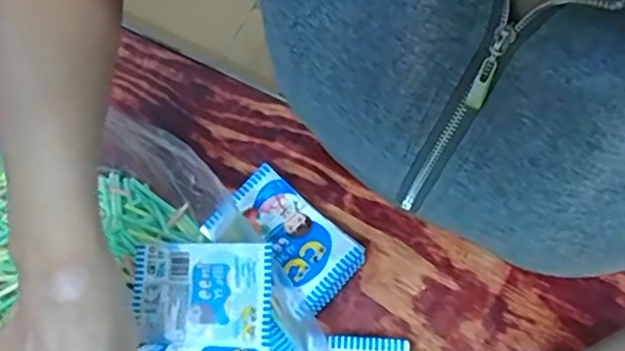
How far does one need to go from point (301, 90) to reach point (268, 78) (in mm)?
758

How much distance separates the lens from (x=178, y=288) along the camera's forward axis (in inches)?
16.60

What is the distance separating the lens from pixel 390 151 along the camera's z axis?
283 millimetres

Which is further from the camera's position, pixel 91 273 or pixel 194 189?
pixel 194 189

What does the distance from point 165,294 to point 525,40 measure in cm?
29.7

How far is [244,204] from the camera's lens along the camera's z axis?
0.468 metres

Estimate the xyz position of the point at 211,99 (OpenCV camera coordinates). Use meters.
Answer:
(-0.088, -0.067, 0.538)

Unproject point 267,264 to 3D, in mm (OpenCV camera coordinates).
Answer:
(-29, 58, 400)

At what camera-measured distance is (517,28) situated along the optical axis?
0.224 metres

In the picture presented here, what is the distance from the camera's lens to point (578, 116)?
0.223 m

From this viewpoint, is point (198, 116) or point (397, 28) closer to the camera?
point (397, 28)

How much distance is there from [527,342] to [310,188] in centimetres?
20.1

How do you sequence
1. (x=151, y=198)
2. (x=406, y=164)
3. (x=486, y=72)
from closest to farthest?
(x=486, y=72) < (x=406, y=164) < (x=151, y=198)

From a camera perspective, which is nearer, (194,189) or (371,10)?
(371,10)

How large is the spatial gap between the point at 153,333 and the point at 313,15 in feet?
0.857

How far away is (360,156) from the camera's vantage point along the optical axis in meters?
0.306

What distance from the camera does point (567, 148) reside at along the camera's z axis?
23.0 centimetres

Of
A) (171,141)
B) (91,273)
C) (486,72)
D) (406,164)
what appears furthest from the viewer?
(171,141)

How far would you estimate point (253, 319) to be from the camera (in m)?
0.398

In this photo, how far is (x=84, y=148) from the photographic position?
1.177ft

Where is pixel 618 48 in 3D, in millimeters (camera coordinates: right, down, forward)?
(107, -44, 209)

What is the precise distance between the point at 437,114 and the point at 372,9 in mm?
52

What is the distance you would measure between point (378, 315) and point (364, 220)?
74mm
